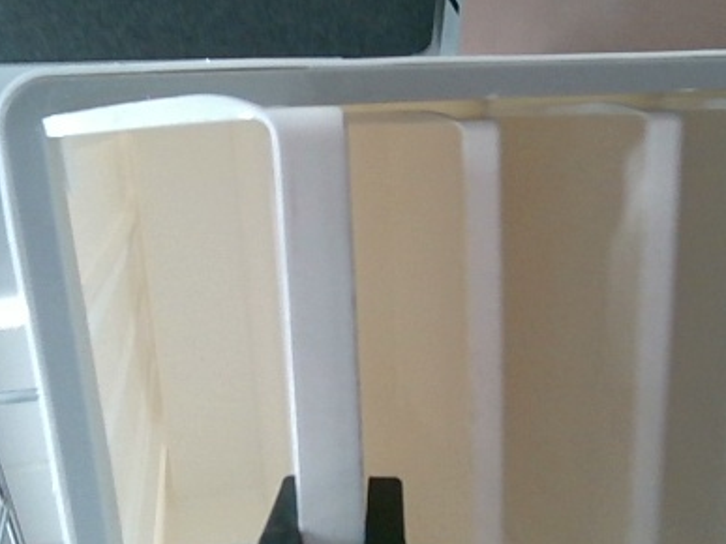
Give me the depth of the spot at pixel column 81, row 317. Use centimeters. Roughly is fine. 21 centimeters or so.
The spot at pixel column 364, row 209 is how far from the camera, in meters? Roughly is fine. It's about 0.27 meters away.
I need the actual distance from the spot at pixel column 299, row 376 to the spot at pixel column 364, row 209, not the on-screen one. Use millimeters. Straight line: 147 millimeters.
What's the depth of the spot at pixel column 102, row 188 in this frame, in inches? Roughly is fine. It's about 10 inches away.
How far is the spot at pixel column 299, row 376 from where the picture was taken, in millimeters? I'd say 132 millimeters.
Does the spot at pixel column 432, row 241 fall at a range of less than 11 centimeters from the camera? no
